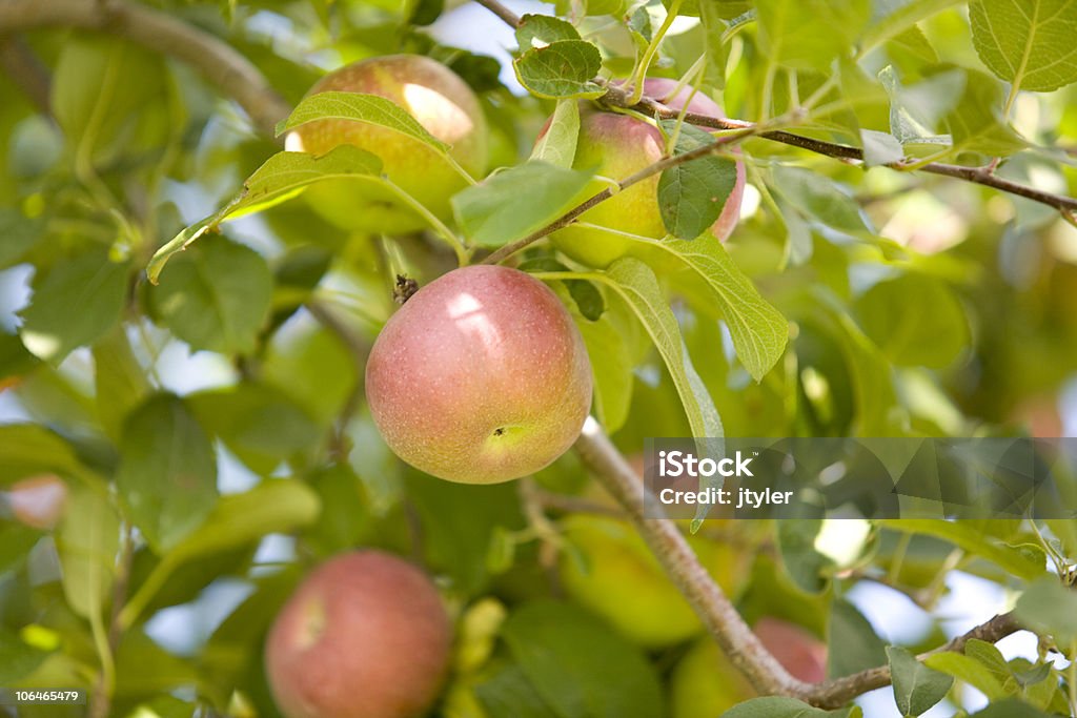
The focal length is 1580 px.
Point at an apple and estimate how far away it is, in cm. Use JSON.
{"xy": [481, 376], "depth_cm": 49.4}
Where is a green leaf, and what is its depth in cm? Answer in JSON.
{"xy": [272, 190], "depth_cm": 51.8}
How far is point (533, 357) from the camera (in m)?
0.501
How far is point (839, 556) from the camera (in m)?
0.654
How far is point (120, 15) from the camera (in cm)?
72.9
